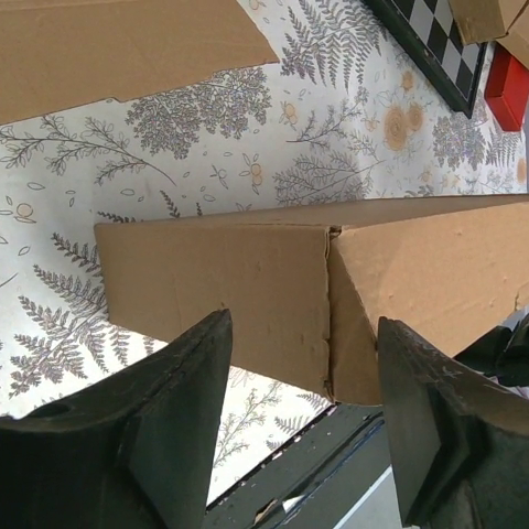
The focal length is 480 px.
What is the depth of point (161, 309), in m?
0.24
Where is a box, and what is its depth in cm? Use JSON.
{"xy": [435, 261], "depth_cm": 19.7}
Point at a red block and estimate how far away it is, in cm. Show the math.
Pixel: (510, 76)
Opposite edges: (500, 123), (515, 58)
Apparent size = √((515 − 500)² + (123 − 58)²) = 67 px
Real size ≈ 8.6 cm
Distance = focal length × real size ÷ apparent size = 480 × 8.6 ÷ 67 = 61.6 cm
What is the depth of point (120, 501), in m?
0.06
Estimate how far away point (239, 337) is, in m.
0.20
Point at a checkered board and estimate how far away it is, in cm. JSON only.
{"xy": [419, 22], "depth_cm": 47.0}
